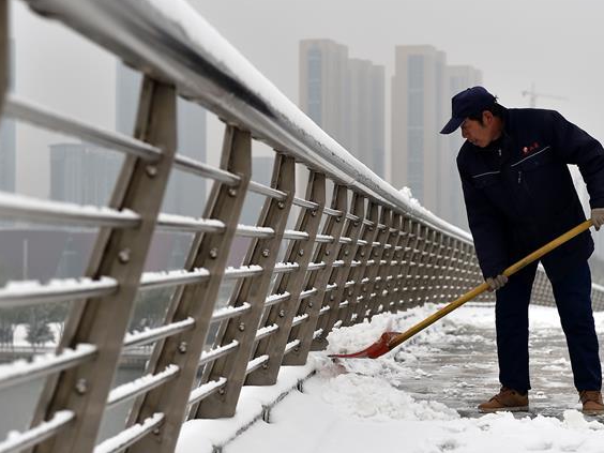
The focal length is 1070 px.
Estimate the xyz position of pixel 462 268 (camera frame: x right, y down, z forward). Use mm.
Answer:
(2766, 722, 18434)

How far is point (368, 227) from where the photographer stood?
7.60m

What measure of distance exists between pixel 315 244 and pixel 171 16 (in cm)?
316

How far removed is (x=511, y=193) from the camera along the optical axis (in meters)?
5.50

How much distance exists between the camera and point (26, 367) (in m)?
1.80

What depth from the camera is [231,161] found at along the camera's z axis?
3401mm

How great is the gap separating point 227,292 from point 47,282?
2.39 metres

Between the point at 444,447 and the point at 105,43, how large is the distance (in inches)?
102

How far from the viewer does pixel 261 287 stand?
4083 mm

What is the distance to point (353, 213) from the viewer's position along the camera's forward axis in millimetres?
6951

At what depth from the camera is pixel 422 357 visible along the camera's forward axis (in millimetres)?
8083

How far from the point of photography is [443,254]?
49.3 feet

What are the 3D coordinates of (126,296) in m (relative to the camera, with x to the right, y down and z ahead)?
(-0.37, 0.15, 2.28)

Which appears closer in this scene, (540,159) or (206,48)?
(206,48)

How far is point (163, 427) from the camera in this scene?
9.78 ft

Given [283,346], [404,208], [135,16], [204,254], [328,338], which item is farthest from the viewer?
[404,208]

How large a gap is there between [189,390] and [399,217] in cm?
644

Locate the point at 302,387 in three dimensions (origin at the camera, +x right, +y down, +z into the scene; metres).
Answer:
(0.00, 0.79, 5.23)

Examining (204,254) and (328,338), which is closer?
(204,254)

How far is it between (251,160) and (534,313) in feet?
45.3

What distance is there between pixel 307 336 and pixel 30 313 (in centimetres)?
353

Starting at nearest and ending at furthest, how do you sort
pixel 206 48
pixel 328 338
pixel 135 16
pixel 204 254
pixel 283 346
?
pixel 135 16
pixel 206 48
pixel 204 254
pixel 283 346
pixel 328 338

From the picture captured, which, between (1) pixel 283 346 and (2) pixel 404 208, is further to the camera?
(2) pixel 404 208
